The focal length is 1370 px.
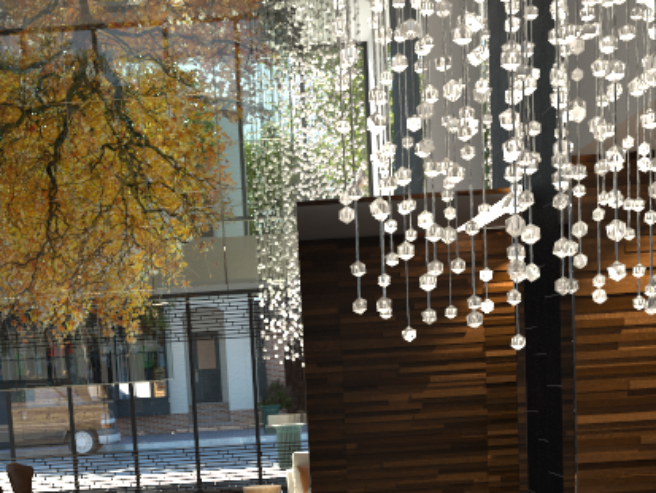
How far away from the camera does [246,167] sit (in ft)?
28.8

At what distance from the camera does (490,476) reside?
1256 centimetres

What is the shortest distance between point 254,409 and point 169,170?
5.96 ft

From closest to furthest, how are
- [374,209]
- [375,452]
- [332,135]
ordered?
[374,209] < [332,135] < [375,452]

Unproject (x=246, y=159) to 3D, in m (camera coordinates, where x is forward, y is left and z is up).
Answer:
(8.78, 0.50, 0.50)

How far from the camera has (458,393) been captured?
41.3ft

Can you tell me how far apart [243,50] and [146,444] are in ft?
8.75

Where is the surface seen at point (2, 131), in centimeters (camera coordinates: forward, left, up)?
(871, 199, 68)

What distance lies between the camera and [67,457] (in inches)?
372

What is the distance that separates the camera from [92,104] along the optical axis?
8758mm

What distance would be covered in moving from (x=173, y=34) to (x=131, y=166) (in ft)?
2.65

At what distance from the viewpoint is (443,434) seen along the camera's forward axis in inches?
495

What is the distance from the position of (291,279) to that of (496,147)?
1.92 meters

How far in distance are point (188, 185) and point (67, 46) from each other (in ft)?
3.55

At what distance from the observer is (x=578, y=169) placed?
4084mm

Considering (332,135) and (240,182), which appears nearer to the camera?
(240,182)

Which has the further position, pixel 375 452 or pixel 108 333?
pixel 375 452

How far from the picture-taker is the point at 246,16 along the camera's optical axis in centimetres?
886

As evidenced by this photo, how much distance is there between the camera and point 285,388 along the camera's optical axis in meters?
9.60

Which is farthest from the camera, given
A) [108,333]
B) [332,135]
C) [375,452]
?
[375,452]

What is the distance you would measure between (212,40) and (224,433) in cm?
256

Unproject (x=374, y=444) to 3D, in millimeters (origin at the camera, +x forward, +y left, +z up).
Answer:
(12502, -431, -1763)

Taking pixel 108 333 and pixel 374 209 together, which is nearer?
pixel 374 209
